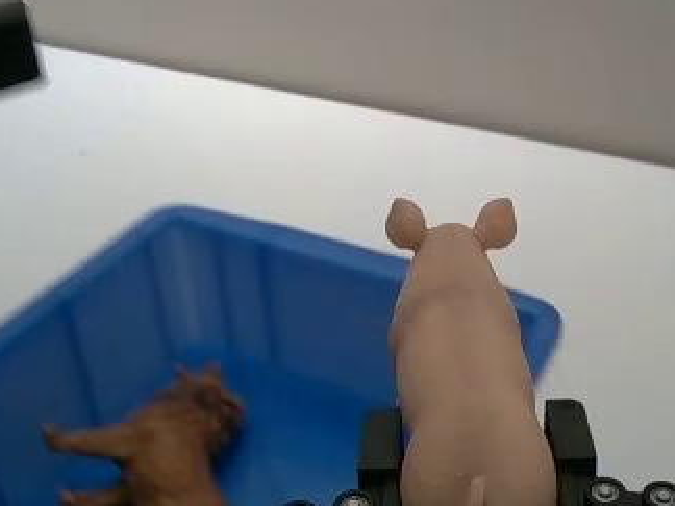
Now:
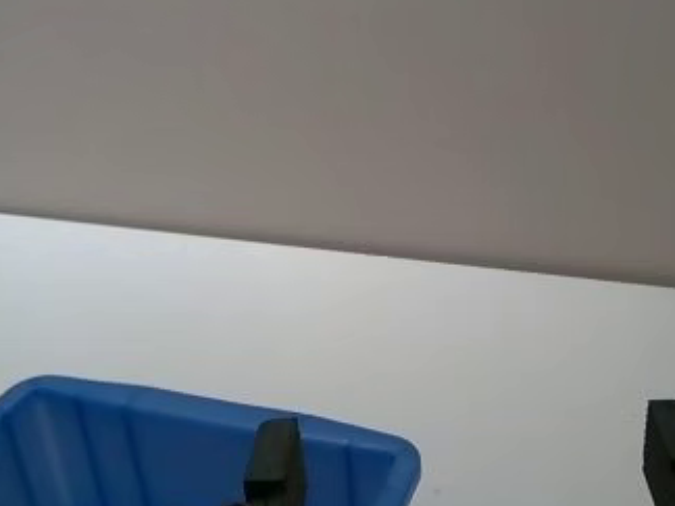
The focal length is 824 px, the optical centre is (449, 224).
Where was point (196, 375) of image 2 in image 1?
[316, 230]
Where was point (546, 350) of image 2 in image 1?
[669, 243]
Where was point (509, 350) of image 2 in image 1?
[630, 239]
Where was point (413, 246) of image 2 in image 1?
[535, 128]
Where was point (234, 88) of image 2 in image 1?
out of view
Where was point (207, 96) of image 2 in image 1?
out of view
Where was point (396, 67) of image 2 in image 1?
out of view
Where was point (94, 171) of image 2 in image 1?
[222, 25]
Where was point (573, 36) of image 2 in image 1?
out of view
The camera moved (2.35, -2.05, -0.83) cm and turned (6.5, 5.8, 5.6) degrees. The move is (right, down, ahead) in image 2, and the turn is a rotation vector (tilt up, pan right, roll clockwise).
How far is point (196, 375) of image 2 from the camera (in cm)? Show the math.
Same point in image 1: (316, 230)
Lens distortion: small
With the camera's turn undone = (316, 230) rotated by (-6.5, -5.8, -5.6) degrees = (233, 343)
Disparity in x = 233 - 196 = 37 px
Pixels from centre = 233 - 449 = -216 px
Depth = (focal length * move right - pixels from centre * move ahead) / disparity = (824 * 2.35 - (-216) * (-0.83)) / 37 = (1936.4 - 179.28) / 37 = 1757.12 / 37 = 47.5 cm
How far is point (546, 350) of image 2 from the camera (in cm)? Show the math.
Same point in image 1: (669, 243)
Lens distortion: small
With the camera's turn undone = (669, 243) rotated by (-6.5, -5.8, -5.6) degrees = (588, 318)
Disparity in x = 588 - 546 = 42 px
Pixels from centre = 588 - 449 = 139 px
Depth = (focal length * move right - pixels from centre * move ahead) / disparity = (824 * 2.35 - 139 * (-0.83)) / 42 = (1936.4 - (-115.37)) / 42 = 2051.77 / 42 = 48.9 cm
